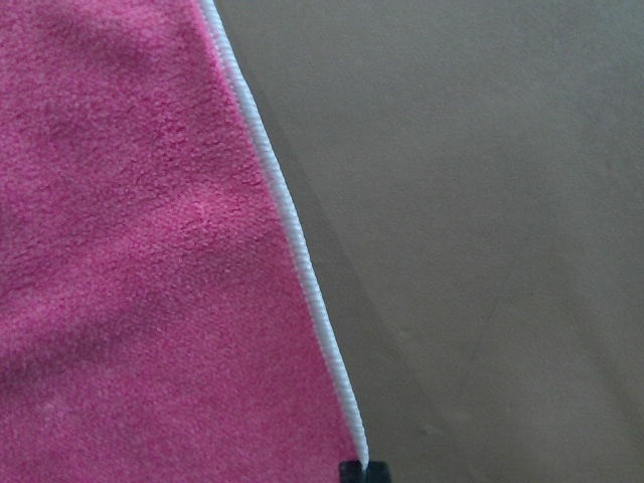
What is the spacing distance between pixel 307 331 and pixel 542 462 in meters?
0.096

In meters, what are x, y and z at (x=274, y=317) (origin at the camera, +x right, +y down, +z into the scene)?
(-0.018, 0.029, 0.173)

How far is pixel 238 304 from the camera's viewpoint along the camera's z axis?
0.570ft

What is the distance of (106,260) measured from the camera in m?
0.178

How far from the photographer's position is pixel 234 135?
17.4 cm

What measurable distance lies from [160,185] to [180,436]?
0.095 meters

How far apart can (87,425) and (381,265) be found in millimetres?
129

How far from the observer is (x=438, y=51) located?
16.9 cm

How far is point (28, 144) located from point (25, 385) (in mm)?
95

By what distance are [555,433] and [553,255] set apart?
6.3 cm

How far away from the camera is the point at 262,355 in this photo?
173 mm

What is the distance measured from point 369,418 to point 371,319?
36 mm

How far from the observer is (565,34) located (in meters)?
0.164

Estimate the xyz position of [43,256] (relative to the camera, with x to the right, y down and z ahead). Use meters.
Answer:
(-0.109, 0.006, 0.180)

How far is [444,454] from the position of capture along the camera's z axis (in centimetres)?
16.9

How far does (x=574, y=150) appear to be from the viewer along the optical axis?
0.164m

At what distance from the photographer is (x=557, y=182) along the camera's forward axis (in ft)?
0.540

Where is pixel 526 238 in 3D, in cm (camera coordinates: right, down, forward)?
(7.3, 0.0, 16.6)

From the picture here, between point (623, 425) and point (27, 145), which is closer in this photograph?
point (623, 425)
